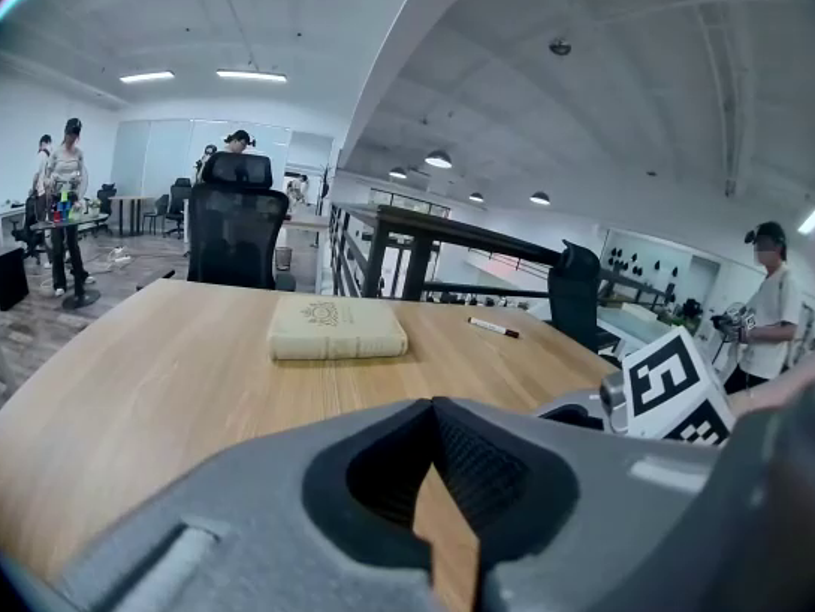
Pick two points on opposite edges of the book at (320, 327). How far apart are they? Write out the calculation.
Real span ≈ 22.4 cm
Edge pixels: (269, 327), (403, 327)
Apparent span = 403 − 269 = 134 px
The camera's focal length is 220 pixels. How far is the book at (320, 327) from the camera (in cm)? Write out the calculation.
Distance from the camera = focal length × real span / apparent span = 220 × 22.4 / 134 = 36.8 cm
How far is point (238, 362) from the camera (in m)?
0.262
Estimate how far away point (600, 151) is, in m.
3.613
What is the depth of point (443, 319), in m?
0.603
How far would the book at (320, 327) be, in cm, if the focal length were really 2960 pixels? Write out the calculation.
Distance from the camera = focal length × real span / apparent span = 2960 × 22.4 / 134 = 494.8 cm
